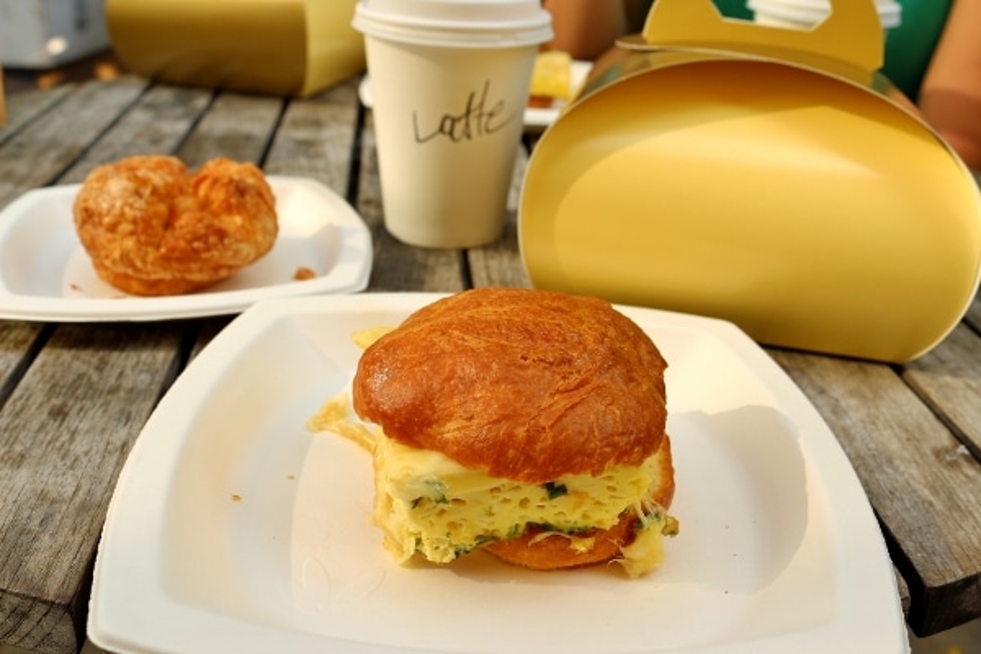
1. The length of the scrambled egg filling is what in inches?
around 4.8 inches
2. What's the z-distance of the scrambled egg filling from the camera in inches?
around 16.1 inches
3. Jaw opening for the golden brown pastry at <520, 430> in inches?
around 4.2 inches
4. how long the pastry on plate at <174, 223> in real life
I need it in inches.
around 3.4 inches
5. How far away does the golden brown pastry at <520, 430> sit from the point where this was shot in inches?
around 15.6 inches
